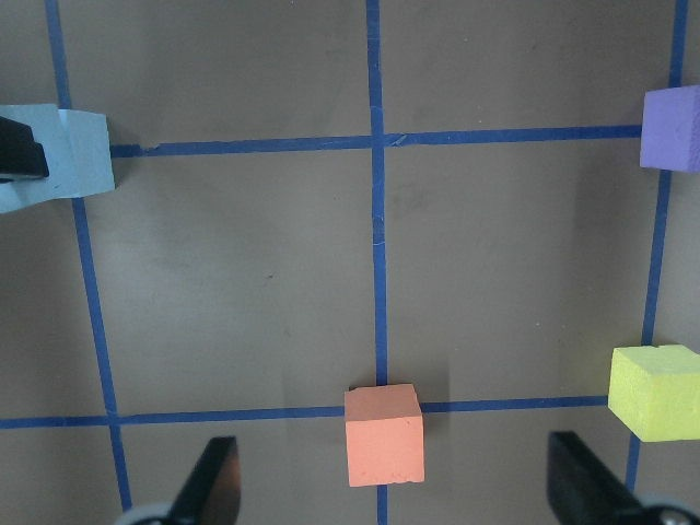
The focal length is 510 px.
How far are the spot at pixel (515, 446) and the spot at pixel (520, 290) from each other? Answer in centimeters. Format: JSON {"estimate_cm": 15.2}
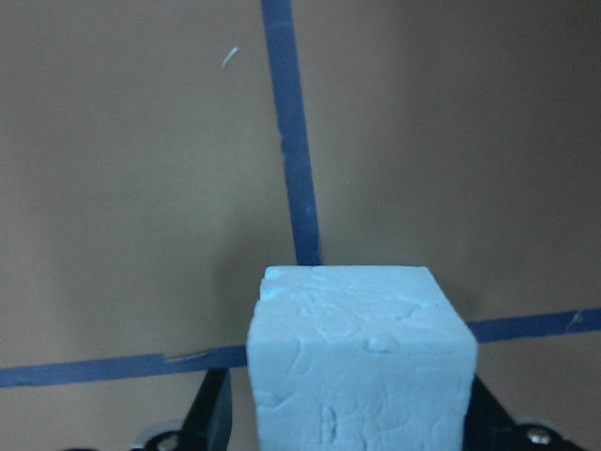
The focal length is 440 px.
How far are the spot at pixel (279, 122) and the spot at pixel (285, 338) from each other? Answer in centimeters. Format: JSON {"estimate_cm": 7.9}
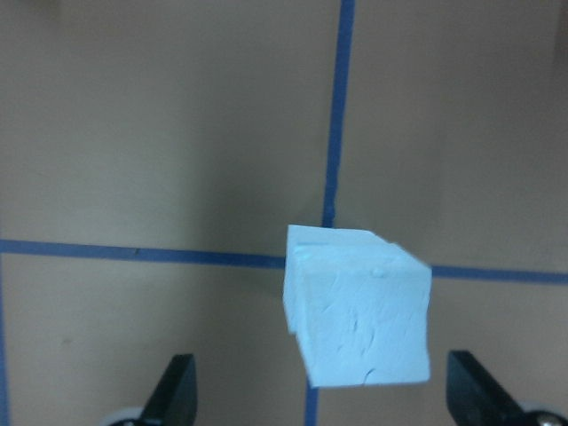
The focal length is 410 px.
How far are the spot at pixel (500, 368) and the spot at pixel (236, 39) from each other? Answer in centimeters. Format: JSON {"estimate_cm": 32.2}
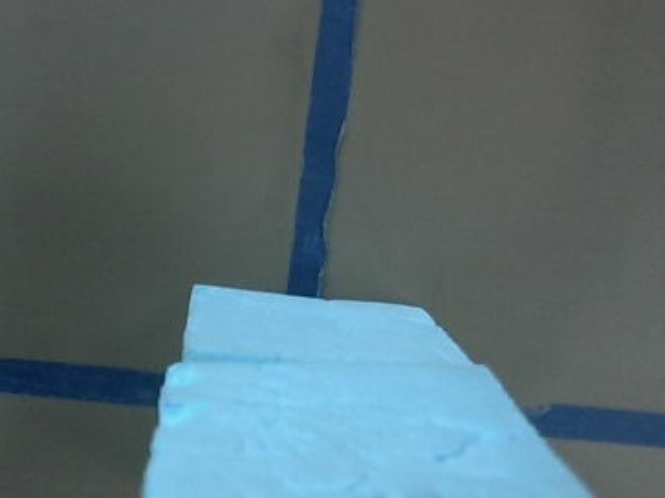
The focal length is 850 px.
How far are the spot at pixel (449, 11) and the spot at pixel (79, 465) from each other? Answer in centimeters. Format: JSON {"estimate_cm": 15.3}
